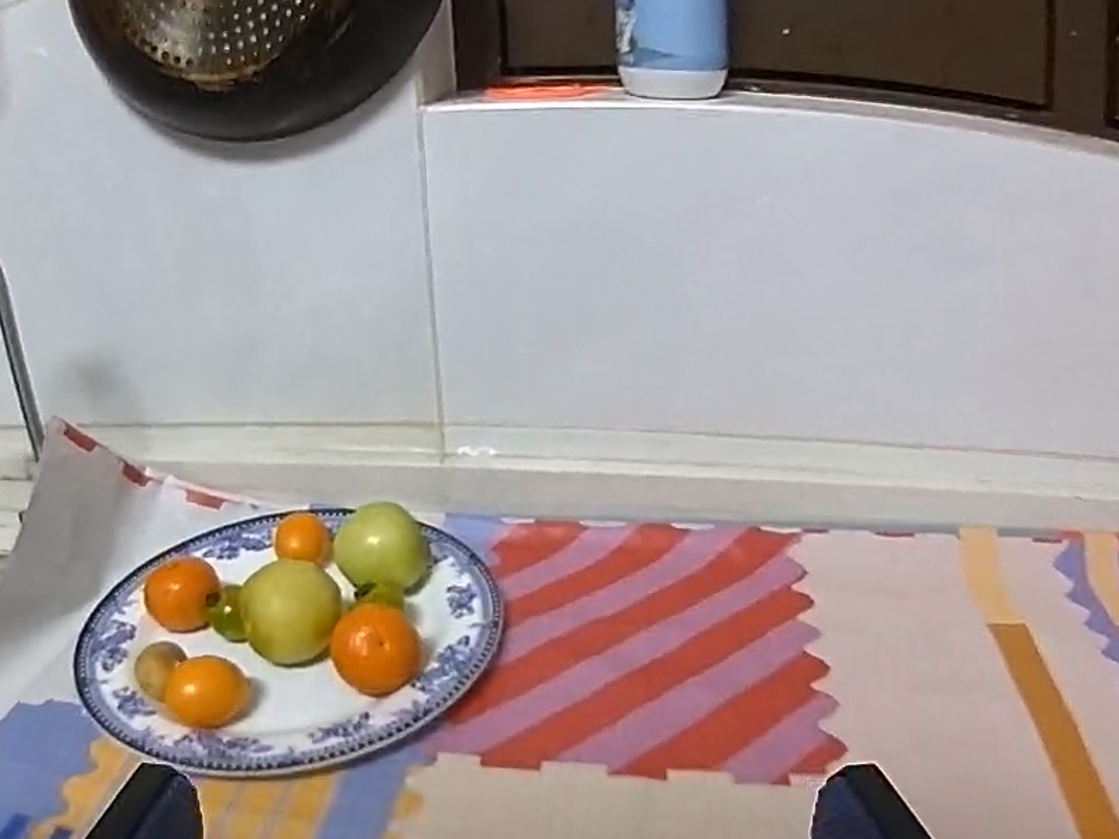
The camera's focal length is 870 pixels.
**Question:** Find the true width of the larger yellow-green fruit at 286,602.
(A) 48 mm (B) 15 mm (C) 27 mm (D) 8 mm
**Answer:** A

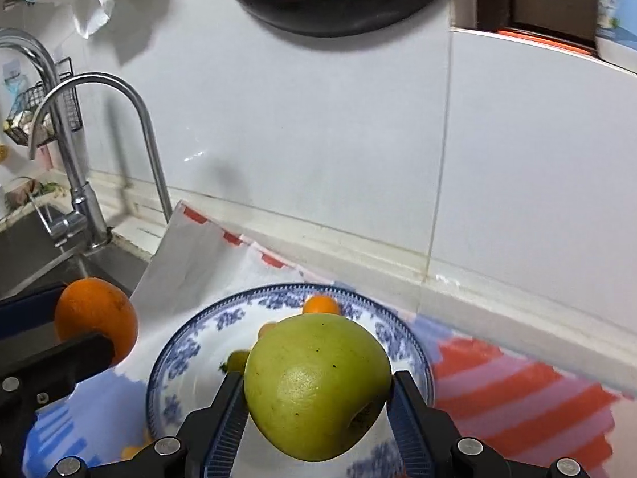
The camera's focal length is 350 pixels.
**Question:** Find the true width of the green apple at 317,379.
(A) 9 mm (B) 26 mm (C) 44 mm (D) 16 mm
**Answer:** C

